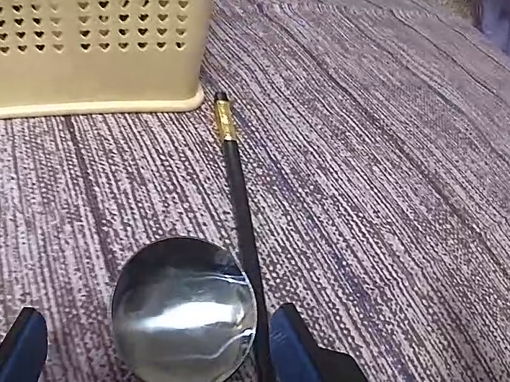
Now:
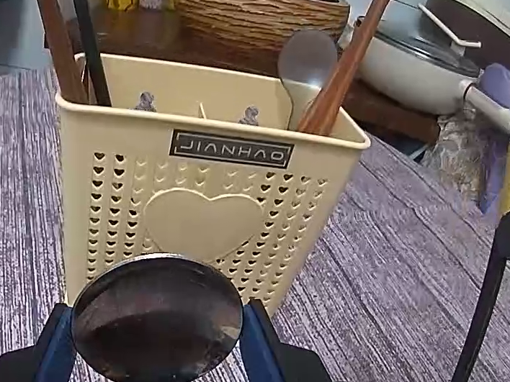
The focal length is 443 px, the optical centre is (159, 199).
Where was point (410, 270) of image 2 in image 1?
[391, 56]
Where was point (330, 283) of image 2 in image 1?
[287, 56]
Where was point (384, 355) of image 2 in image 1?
[364, 126]
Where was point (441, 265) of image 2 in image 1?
[429, 57]
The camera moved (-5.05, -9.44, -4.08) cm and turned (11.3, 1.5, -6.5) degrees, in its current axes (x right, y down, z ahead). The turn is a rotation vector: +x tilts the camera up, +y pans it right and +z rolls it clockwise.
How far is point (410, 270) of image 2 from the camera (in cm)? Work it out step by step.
Same point in image 1: (391, 56)
Lens distortion: too large to triangulate
Estimated depth ≈ 35.5 cm
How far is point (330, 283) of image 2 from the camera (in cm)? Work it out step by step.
Same point in image 1: (287, 56)
Lens distortion: too large to triangulate
Estimated depth ≈ 32.4 cm
